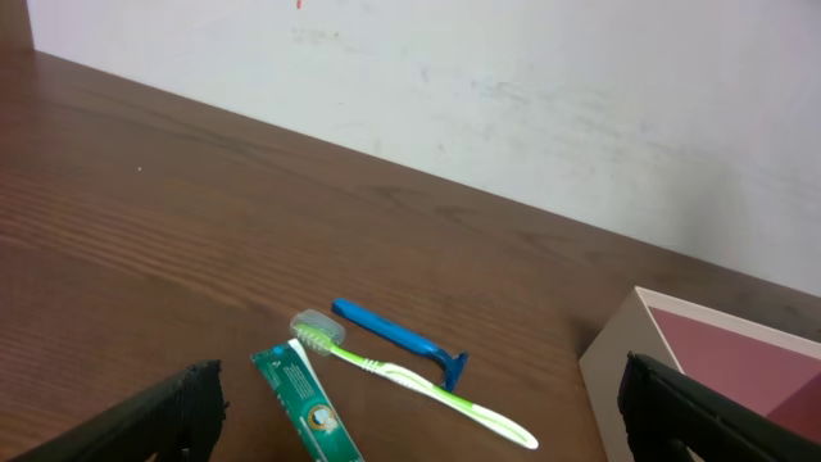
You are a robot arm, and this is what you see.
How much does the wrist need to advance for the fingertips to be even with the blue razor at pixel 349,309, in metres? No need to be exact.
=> About 0.20 metres
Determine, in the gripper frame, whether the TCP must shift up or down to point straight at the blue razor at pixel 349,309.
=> Down
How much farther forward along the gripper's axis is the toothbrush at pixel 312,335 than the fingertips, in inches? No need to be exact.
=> About 6 inches
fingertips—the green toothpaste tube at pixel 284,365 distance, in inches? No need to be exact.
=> About 8 inches
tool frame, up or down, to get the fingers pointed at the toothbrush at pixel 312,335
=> Down
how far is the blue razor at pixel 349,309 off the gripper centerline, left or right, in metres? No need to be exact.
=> 0.05 metres left
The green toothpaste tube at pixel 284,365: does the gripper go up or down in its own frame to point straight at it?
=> Down
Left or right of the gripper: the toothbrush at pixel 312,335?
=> Left
